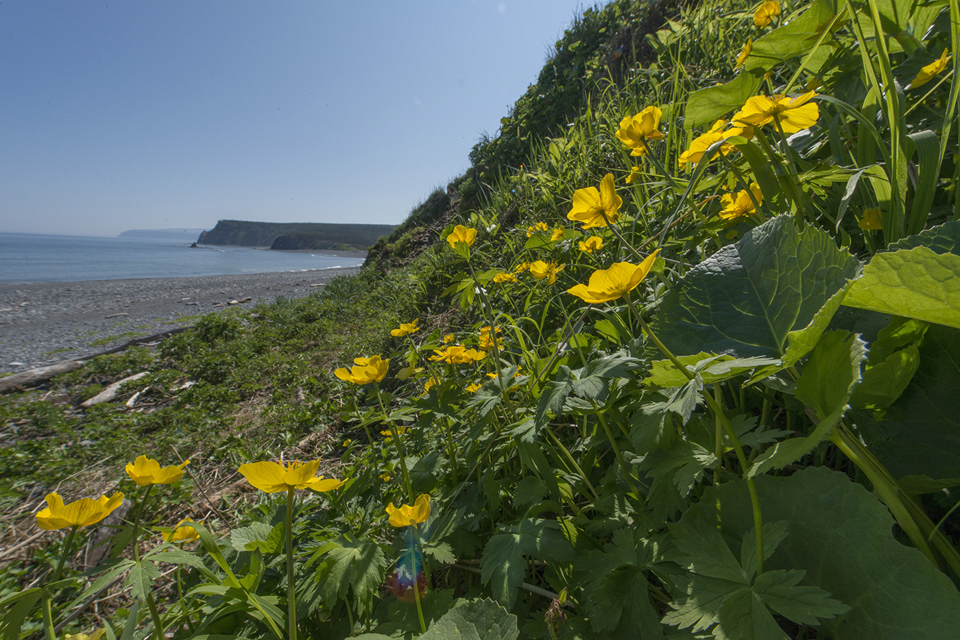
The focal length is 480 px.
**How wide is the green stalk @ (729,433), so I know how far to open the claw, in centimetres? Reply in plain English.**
To grasp the green stalk @ (729,433), the gripper must open about 0.3 centimetres.

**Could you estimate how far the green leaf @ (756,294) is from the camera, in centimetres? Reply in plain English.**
The distance between the lens and the green leaf @ (756,294) is 27.6 centimetres.

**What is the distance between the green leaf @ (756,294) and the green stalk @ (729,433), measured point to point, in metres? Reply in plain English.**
Between the green leaf @ (756,294) and the green stalk @ (729,433), the distance is 0.086 metres.

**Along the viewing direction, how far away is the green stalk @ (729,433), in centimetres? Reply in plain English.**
The camera sees the green stalk @ (729,433) at a depth of 24.1 centimetres.

